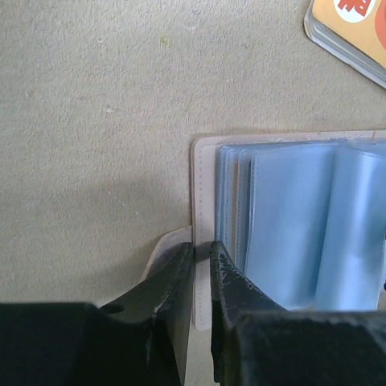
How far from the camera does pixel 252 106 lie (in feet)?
0.462

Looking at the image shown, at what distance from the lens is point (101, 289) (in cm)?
14.6

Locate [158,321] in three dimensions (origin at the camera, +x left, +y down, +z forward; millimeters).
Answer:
(7, 26, 63)

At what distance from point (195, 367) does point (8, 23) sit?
0.183m

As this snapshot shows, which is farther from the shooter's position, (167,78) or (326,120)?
(326,120)

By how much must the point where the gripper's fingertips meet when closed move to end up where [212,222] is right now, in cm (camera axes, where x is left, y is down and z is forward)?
(-0.5, -1.2, 0.0)

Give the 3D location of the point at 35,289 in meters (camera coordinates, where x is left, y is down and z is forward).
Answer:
(0.066, 0.041, 0.136)

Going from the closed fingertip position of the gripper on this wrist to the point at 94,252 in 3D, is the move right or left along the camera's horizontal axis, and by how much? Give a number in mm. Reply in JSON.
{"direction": "left", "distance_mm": 47}

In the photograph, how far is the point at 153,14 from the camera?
118 millimetres

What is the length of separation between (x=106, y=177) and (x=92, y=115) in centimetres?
2.5

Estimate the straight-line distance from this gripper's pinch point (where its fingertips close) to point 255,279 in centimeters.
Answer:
3.2

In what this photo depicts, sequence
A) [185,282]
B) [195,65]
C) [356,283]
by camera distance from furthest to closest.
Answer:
[356,283] > [195,65] > [185,282]

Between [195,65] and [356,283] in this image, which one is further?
[356,283]

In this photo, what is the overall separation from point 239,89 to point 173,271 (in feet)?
0.273

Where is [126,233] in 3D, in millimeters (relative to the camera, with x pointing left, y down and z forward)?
(29, 18, 141)

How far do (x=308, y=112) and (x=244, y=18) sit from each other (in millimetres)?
54

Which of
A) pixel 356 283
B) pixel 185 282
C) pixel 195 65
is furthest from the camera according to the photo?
pixel 356 283

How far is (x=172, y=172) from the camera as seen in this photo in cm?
13.9

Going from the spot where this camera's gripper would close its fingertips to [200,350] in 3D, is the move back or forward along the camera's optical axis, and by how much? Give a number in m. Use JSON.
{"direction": "forward", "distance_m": 0.028}

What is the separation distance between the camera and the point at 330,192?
0.153 metres

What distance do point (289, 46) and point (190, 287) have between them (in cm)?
11.5

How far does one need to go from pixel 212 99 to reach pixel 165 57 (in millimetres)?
25

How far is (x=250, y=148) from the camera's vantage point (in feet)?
0.457

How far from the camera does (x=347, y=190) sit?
14.5cm

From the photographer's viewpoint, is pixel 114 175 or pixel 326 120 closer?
pixel 114 175

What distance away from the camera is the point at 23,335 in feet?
0.107

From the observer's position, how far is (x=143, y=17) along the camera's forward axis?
117 mm
